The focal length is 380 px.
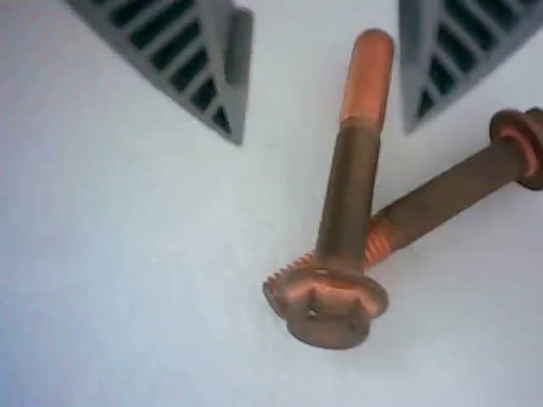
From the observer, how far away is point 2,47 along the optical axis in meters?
0.214

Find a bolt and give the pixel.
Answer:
[349, 195]
